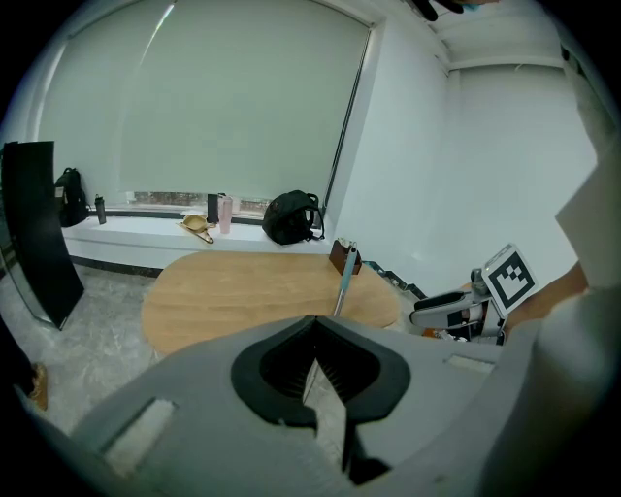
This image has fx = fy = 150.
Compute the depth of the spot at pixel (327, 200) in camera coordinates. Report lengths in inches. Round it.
The spot at pixel (327, 200) sits about 49in away.
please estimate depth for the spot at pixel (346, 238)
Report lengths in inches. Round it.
46in.
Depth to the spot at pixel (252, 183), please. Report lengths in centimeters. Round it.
Maybe 97cm.
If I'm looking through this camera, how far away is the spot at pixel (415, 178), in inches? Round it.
It's roughly 44in from the lens.
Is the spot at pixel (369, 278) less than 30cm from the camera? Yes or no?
No.
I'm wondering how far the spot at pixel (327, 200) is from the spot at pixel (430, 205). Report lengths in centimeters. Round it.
My estimate is 113cm.
